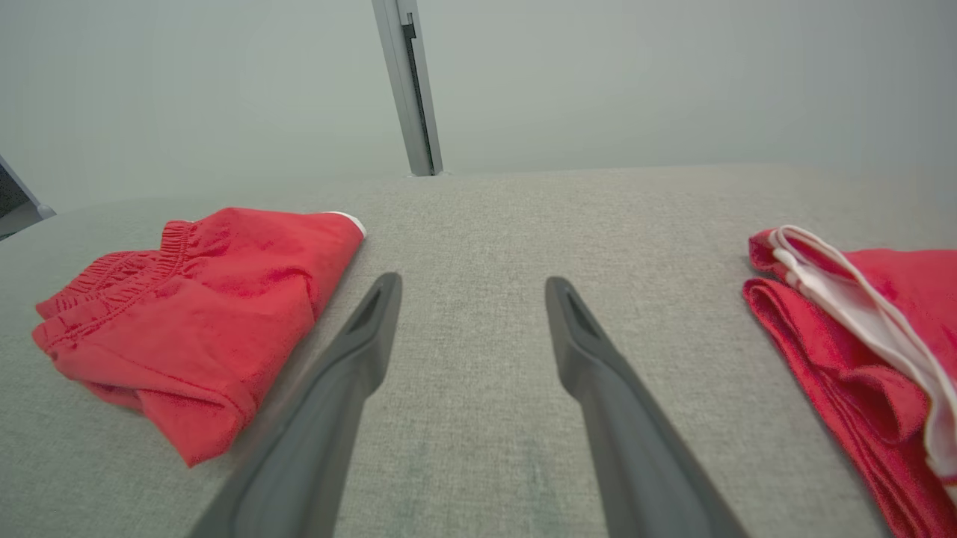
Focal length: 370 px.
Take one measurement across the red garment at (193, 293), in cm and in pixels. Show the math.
True size ≈ 13.1 cm
Opposite edges: (114, 403), (254, 210)
Size in the image = √((254 − 114)² + (403 − 210)²) = 238 px
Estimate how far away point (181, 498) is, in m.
0.151
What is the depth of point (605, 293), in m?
0.215
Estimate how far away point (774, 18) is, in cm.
48.1
